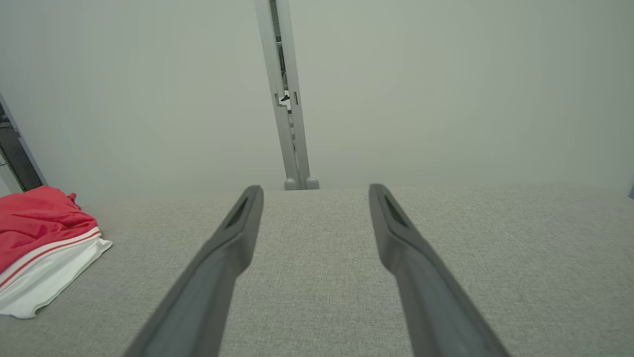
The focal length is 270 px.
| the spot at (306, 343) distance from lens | 22.2 cm |
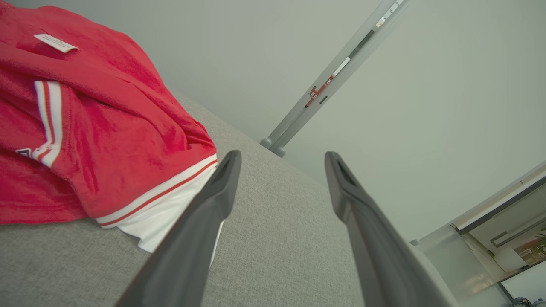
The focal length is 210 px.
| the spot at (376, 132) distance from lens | 77.6 cm |
